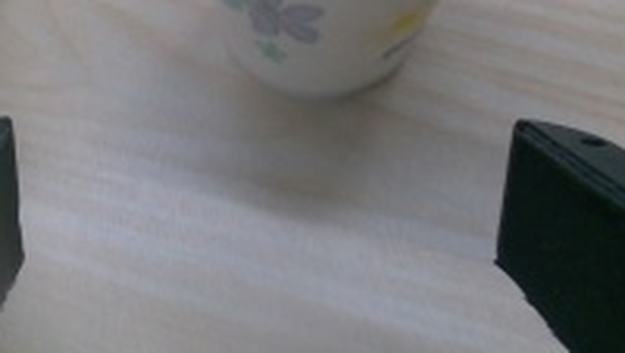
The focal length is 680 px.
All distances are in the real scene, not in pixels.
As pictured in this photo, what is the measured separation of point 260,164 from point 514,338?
6.7 cm

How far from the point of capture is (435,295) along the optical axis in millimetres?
159

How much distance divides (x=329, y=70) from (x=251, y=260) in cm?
4.8

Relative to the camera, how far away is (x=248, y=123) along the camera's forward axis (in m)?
0.172

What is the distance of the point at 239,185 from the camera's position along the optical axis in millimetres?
166

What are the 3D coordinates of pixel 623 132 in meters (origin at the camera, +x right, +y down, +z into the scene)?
(0.074, -0.011, 0.177)

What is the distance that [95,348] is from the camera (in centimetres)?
14.9

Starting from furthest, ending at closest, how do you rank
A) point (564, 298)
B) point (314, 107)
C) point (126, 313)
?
point (314, 107), point (126, 313), point (564, 298)

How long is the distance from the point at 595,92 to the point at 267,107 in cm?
8.1

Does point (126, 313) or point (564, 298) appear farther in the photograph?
point (126, 313)

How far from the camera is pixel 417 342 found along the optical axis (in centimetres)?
15.5

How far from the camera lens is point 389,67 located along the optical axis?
16.9 centimetres

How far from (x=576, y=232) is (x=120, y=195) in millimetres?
106

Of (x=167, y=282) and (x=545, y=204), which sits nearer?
(x=545, y=204)

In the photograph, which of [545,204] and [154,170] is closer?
[545,204]

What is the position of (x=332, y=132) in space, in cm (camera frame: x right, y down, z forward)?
(0.4, -1.1, 17.2)

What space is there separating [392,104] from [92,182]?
7.8cm

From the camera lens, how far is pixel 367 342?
0.154 m

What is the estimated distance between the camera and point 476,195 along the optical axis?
0.169 m

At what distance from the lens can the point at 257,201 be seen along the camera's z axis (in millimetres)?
164

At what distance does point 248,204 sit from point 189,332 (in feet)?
0.107

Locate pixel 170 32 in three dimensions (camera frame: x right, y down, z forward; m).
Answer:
(-0.039, -0.039, 0.180)

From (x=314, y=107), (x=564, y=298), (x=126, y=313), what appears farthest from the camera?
(x=314, y=107)
